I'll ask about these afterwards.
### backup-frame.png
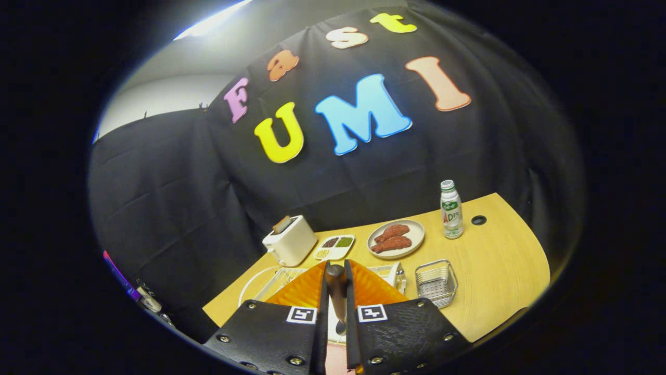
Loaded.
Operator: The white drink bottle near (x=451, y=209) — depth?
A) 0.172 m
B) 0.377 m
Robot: B) 0.377 m
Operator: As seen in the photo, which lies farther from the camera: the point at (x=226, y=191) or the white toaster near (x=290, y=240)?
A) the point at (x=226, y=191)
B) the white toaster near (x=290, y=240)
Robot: A) the point at (x=226, y=191)
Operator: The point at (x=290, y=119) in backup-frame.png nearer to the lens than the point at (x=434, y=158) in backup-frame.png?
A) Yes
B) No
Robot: B) No
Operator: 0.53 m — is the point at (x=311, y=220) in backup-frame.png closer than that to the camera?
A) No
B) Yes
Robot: A) No
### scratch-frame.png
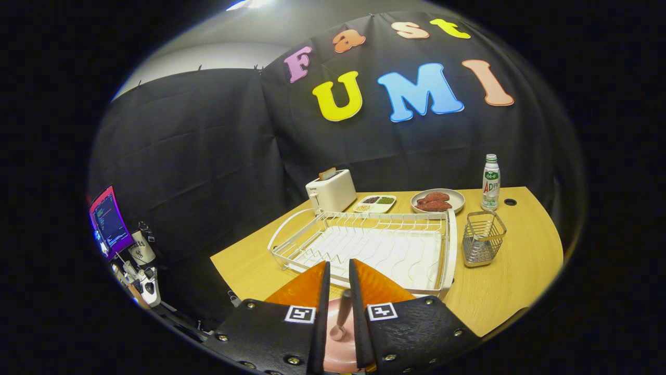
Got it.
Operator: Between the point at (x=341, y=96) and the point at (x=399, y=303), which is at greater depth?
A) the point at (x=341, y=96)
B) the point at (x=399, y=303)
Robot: A) the point at (x=341, y=96)
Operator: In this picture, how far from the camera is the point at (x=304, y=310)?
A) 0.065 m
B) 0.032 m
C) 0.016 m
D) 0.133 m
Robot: A) 0.065 m
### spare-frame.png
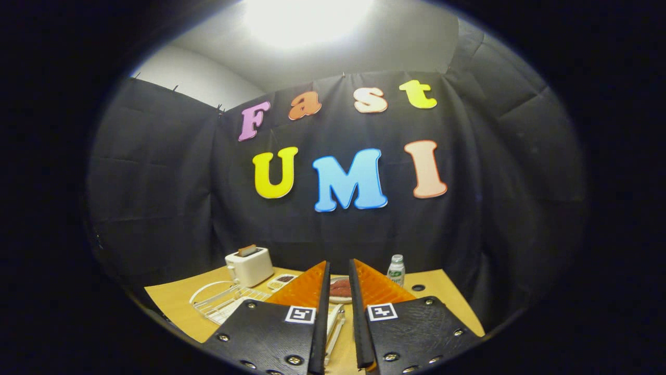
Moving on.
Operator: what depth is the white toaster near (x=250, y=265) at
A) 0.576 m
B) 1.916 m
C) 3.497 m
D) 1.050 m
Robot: A) 0.576 m
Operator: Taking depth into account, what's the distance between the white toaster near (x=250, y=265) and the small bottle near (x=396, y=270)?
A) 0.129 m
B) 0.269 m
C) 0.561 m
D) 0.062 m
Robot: C) 0.561 m
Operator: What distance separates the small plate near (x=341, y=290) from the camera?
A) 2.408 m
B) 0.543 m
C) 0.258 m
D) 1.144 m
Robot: B) 0.543 m
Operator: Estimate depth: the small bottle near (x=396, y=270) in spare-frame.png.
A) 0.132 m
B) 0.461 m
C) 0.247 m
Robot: B) 0.461 m
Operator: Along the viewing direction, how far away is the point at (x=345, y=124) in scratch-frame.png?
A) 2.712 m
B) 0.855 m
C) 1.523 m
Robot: B) 0.855 m
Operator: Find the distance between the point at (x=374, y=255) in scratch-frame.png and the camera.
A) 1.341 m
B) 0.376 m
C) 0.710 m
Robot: B) 0.376 m
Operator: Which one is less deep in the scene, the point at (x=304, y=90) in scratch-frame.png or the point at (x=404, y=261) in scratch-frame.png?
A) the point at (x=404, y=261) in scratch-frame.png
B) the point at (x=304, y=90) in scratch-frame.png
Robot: A) the point at (x=404, y=261) in scratch-frame.png
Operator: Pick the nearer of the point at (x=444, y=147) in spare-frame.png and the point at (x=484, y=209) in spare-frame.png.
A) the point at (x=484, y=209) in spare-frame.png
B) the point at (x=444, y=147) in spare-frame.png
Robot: A) the point at (x=484, y=209) in spare-frame.png
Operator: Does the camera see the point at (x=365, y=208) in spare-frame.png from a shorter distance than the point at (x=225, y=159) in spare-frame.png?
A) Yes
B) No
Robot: A) Yes
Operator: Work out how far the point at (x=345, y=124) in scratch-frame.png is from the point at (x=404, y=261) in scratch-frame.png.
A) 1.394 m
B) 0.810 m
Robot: B) 0.810 m
